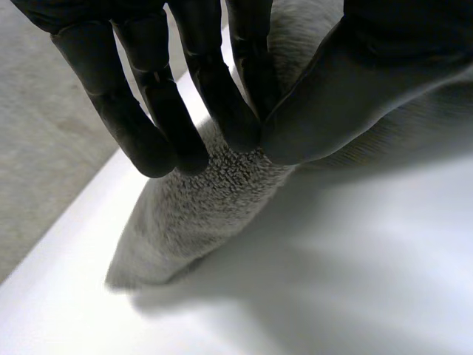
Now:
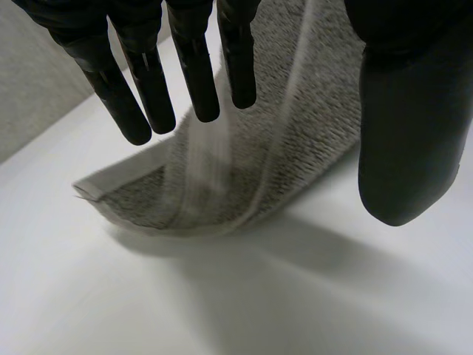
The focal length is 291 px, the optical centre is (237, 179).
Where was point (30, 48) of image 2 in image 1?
[40, 135]
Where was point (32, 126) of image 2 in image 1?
[51, 210]
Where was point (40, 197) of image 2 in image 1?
[73, 291]
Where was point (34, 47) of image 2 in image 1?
[43, 133]
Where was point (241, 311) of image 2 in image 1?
out of view
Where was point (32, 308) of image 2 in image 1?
out of view
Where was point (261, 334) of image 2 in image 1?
out of view
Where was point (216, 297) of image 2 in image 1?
out of view
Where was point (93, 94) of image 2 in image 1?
[105, 164]
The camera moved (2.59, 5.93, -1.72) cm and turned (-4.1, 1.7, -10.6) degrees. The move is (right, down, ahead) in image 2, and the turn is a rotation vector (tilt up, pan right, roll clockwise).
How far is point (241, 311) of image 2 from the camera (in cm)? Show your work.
Match in image 1: out of view, so can't triangulate
Depth: about 24.8 cm
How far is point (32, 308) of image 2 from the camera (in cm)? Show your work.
Match in image 1: out of view, so can't triangulate
Depth: about 30.9 cm
